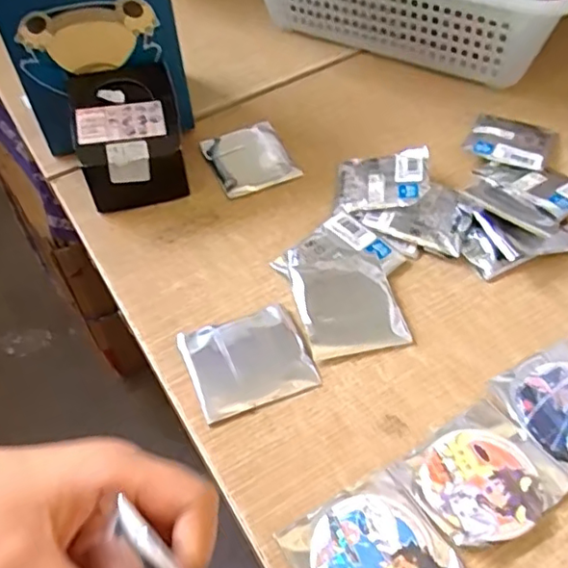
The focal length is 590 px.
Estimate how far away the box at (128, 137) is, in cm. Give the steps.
Endpoints: (114, 69), (138, 208)
Physical size: about 11.8 cm
Size in the image = sqrt((138 - 114)^2 + (208 - 69)^2) = 141 px
Depth = focal length * physical size / size in the image = 590 * 11.8 / 141 = 49.4 cm
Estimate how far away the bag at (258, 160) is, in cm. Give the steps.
Endpoints: (200, 142), (303, 174)
Physical size: about 9.5 cm
Size in the image = sqrt((303 - 200)^2 + (174 - 142)^2) = 108 px
Depth = focal length * physical size / size in the image = 590 * 9.5 / 108 = 51.9 cm
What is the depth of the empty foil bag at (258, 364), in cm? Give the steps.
Endpoints: (191, 380), (303, 340)
Physical size: about 8.0 cm
Size in the image = sqrt((303 - 191)^2 + (380 - 340)^2) = 119 px
Depth = focal length * physical size / size in the image = 590 * 8.0 / 119 = 39.7 cm
